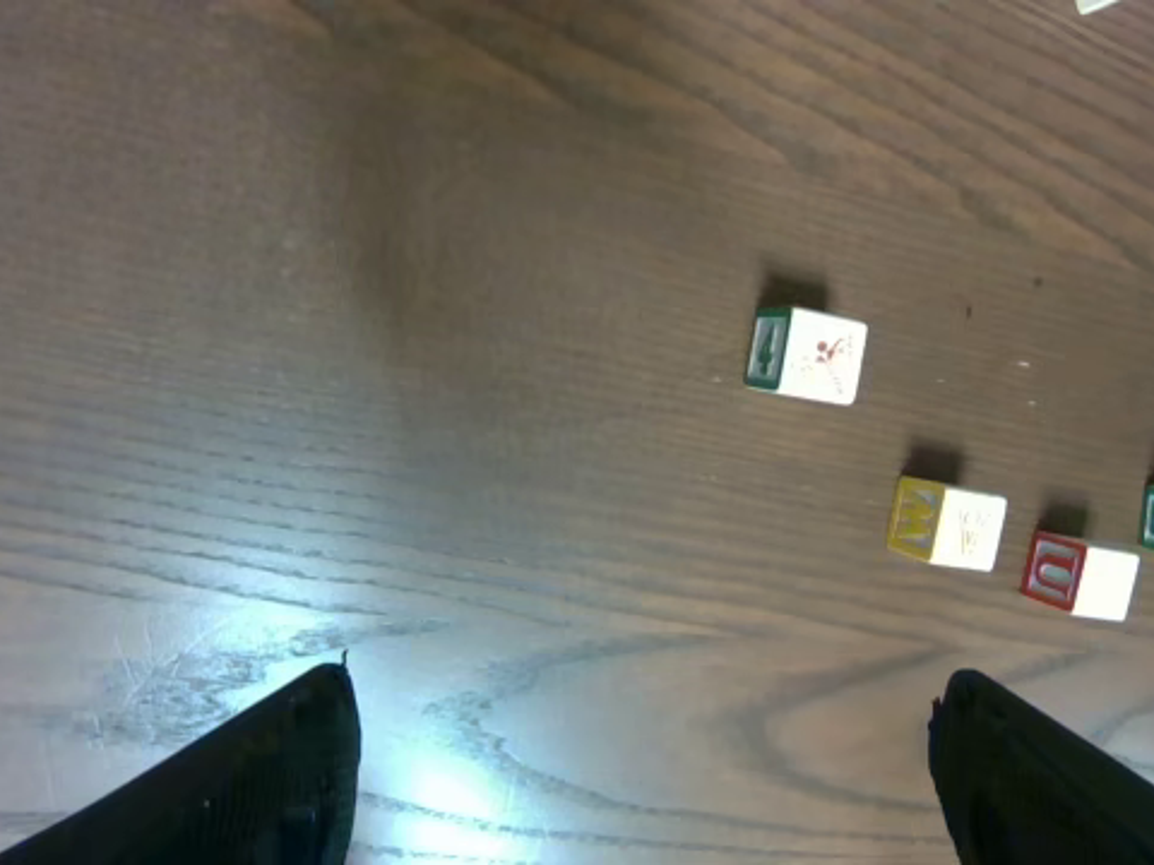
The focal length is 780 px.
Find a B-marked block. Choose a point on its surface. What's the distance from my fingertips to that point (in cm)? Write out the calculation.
Where the fingertips would meet: at (639, 710), depth ≈ 9.5 cm
B-marked block: at (948, 517), depth ≈ 29.6 cm
Forward = object depth − fingertip depth = 29.6 − 9.5 = 20.1 cm
Right of the fingertips ≈ 11.5 cm
Down from the fingertips ≈ -0.2 cm
Straight-line distance = √(forward² + right² + down²) = √(20.1² + 11.5² + (-0.2)²) = 23.2 cm
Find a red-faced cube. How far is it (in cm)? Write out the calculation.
Pixel: (1083, 575)
Edges: (1071, 612), (1087, 544)
Size in pixels = √((1087 − 1071)² + (612 − 544)²) = 70 px
Actual size ≈ 2.9 cm
Depth = focal length × actual size / size in pixels = 780 × 2.9 / 70 = 32.3 cm
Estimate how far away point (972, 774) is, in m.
0.085
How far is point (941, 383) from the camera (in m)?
0.324
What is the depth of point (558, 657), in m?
0.285
